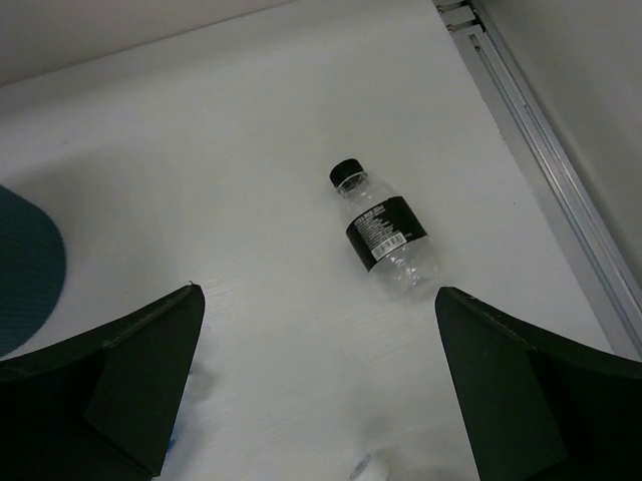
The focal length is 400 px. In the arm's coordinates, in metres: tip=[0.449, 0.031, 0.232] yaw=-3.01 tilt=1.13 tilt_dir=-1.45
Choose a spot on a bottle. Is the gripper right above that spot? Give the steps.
Bottle: pixel (386, 234)
Where the gripper would land: (316, 327)
Gap right in the picture ≈ 0.058 m
Gap up in the picture ≈ 0.071 m
Picture right, in the arm's axes = (cos(yaw), sin(yaw)) = (cos(-3.01), sin(-3.01)) = (-0.991, -0.131)
Picture up, in the arm's axes = (-sin(yaw), cos(yaw)) = (0.131, -0.991)
Move = gap right × picture right + gap up × picture up = 0.058 × (-0.991, -0.131) + 0.071 × (0.131, -0.991) = (-0.048, -0.078) m
Goal = tip + move = (0.449, 0.031) + (-0.048, -0.078) = (0.401, -0.047) m
Distance to move = √((-0.048)² + (-0.078)²) = 0.092 m
Lined up (within 0.02 m)? 0.092 ≥ 0.02, so no
